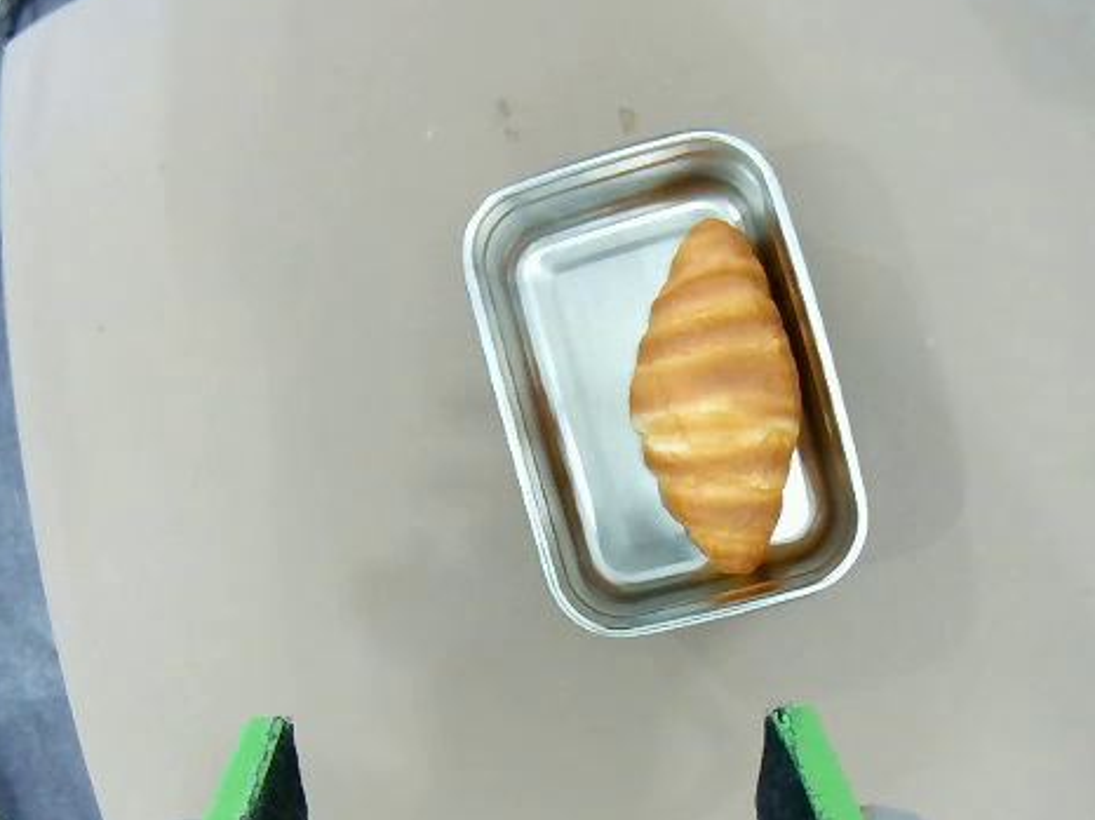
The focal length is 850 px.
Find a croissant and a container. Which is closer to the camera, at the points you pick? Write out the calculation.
Croissant: pixel (715, 395), depth ≈ 32.3 cm
Container: pixel (567, 252), depth ≈ 37.2 cm
Depths: 32.3 < 37.2
Answer: croissant
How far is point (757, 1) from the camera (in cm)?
34.4
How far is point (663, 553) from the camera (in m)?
0.376
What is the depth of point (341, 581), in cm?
41.5
